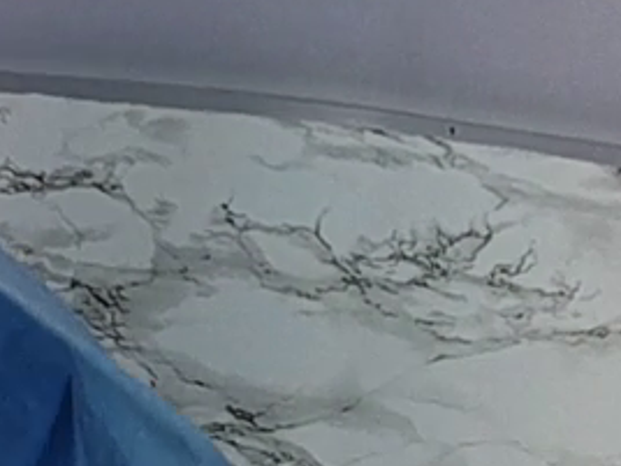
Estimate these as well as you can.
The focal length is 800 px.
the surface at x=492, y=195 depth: 17.5 in
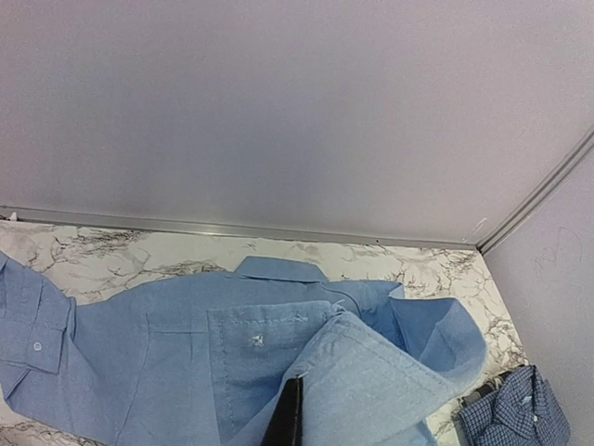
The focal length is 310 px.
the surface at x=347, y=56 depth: 13.2 in
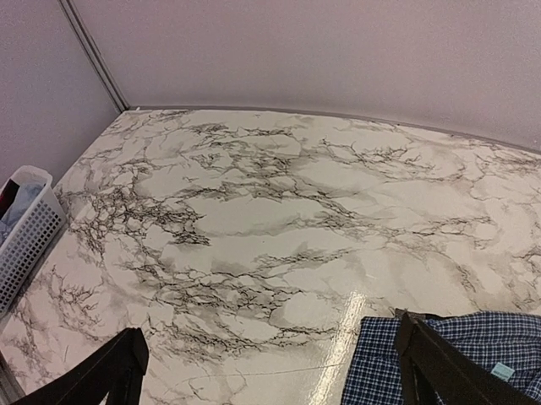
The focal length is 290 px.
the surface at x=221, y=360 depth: 11.7 in
